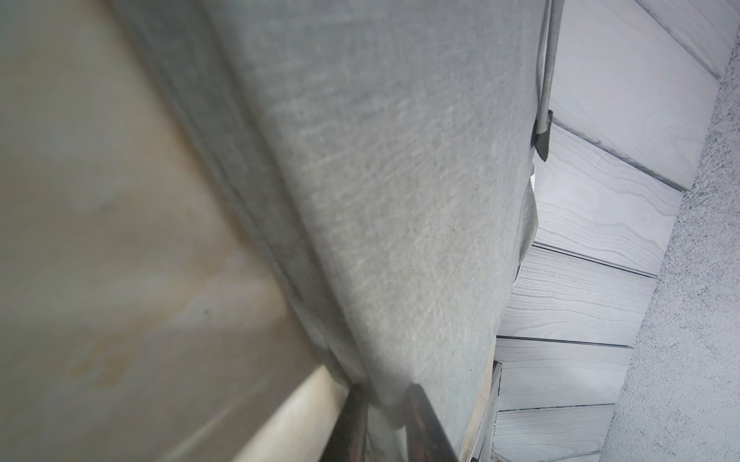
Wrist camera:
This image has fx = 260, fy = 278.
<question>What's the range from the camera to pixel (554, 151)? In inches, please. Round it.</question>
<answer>Estimated at 16in.</answer>
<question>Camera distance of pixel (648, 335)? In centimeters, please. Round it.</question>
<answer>That's 43cm.</answer>
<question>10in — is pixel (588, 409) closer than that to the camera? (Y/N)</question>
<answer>N</answer>
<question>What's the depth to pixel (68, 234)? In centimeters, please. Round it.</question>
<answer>Depth: 4cm.</answer>
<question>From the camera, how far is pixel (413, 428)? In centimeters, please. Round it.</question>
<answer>Approximately 7cm.</answer>
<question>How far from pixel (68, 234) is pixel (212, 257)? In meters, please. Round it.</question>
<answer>My estimate is 0.02m.</answer>
